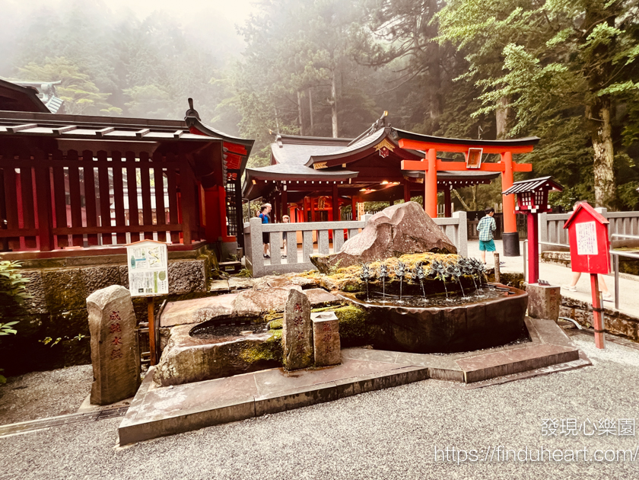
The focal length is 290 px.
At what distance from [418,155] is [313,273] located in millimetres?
10011

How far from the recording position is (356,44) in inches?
1046

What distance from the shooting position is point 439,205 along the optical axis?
21.5 metres

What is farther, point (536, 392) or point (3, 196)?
point (3, 196)

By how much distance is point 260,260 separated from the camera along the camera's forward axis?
20.6 feet

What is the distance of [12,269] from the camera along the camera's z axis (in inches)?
146

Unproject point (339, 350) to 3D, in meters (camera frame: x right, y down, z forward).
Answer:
(0.22, 1.17, 3.13)

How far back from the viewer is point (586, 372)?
3.10 metres

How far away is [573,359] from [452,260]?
1788 millimetres

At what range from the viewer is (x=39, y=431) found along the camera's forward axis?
2635mm

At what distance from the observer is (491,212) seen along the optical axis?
7742 mm

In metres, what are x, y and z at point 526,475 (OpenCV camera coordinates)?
(1.34, 1.52, 1.90)

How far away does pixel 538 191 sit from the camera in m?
4.92

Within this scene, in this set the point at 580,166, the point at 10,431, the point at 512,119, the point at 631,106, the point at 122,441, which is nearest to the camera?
the point at 122,441

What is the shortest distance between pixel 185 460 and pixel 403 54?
1225 inches

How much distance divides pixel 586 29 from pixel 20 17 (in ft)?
221

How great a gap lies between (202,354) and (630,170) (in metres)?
20.5

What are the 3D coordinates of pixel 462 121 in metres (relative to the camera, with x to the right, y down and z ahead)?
(10.27, -8.52, 21.11)

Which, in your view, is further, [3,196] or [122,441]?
[3,196]

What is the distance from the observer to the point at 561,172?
14172 mm

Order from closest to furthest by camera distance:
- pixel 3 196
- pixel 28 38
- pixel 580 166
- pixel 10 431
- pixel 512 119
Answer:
pixel 10 431 < pixel 3 196 < pixel 580 166 < pixel 512 119 < pixel 28 38

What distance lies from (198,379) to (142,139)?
3345 millimetres

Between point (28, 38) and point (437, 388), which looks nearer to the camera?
point (437, 388)
